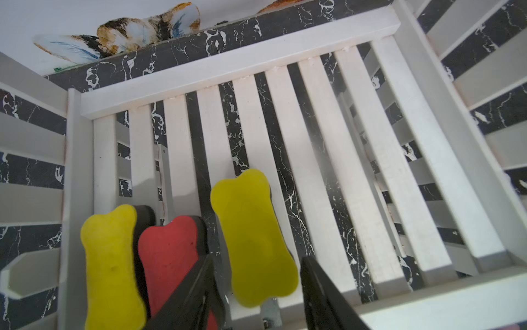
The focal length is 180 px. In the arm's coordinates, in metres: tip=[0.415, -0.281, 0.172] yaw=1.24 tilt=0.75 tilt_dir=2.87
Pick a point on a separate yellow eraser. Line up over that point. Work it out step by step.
Separate yellow eraser: at (254, 240)
Spot straight below the gripper: (259, 261)
Error right in the image ~ -0.003 m
Error up in the image ~ 0.011 m
Image right, in the arm's axes = (cos(yaw), sin(yaw)) = (cos(1.24), sin(1.24)) = (0.325, 0.946)
Image up, in the arm's axes = (-sin(yaw), cos(yaw)) = (-0.946, 0.325)
Move = error right * image right + error up * image up = -0.003 * (0.325, 0.946) + 0.011 * (-0.946, 0.325) = (-0.011, 0.001) m
Goal = tip + move = (0.415, -0.281) + (-0.011, 0.001) = (0.404, -0.280) m
Length of the move = sqrt((-0.011)**2 + 0.001**2) = 0.011 m
Lined up already (within 0.02 m)? 0.011 < 0.02, so yes
